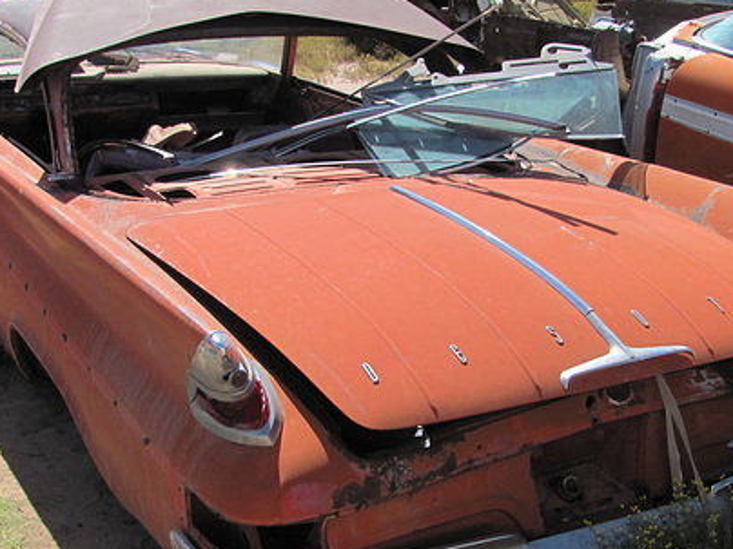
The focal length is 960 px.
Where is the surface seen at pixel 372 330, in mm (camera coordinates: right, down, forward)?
(16, 137, 2324)

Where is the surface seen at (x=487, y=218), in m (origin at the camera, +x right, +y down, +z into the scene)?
(0.38, -0.18, 2.98)

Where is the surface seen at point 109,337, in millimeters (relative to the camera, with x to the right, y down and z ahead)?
(-700, 173, 2622)

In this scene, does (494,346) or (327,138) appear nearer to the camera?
(494,346)

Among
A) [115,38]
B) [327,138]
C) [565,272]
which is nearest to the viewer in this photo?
[565,272]

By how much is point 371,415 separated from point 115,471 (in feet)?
2.86

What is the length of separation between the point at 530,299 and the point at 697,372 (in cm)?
56

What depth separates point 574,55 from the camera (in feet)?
13.3

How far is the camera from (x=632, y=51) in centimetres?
533

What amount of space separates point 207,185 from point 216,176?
124 mm

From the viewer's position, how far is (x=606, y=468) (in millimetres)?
2649

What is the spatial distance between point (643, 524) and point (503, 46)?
5.51 meters

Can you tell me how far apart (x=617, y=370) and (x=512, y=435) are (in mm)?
303

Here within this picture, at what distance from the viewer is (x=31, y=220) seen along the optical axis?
323 cm

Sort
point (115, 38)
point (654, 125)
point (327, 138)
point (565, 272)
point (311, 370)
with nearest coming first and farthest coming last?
1. point (311, 370)
2. point (565, 272)
3. point (115, 38)
4. point (327, 138)
5. point (654, 125)

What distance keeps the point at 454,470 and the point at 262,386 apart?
49 cm

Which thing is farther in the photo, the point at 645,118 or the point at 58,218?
the point at 645,118

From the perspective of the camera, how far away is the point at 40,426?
12.4 ft

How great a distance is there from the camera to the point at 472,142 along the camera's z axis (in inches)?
144

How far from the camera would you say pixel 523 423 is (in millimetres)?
2322

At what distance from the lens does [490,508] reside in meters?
2.31

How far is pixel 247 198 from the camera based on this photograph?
319 centimetres
